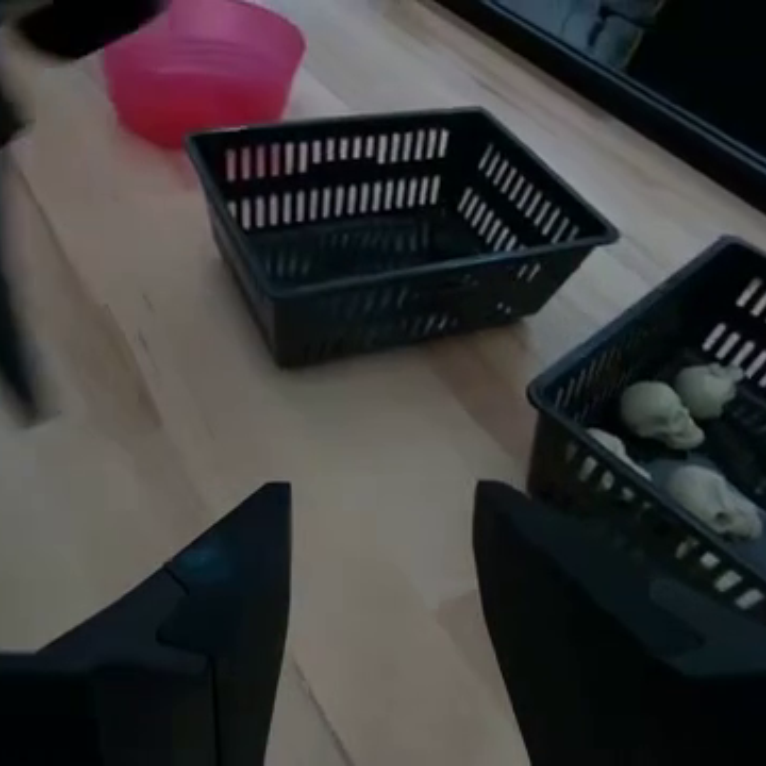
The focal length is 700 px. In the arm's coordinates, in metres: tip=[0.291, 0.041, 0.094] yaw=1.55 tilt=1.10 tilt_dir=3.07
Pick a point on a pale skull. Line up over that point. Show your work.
Pale skull: pixel (656, 415)
Spot straight below the gripper: (309, 725)
Gap right in the image ≈ 0.131 m
Gap up in the image ≈ 0.112 m
Image right, in the arm's axes = (cos(yaw), sin(yaw)) = (cos(1.55), sin(1.55)) = (0.021, 1.000)
Image up, in the arm's axes = (-sin(yaw), cos(yaw)) = (-1.000, 0.021)
Move = gap right × image right + gap up × image up = 0.131 × (0.021, 1.000) + 0.112 × (-1.000, 0.021) = (-0.109, 0.133) m
Goal = tip + move = (0.291, 0.041) + (-0.109, 0.133) = (0.182, 0.174) m
Distance to move = √((-0.109)² + 0.133²) = 0.172 m
Lined up already (within 0.02 m)? 0.172 ≥ 0.02, so no
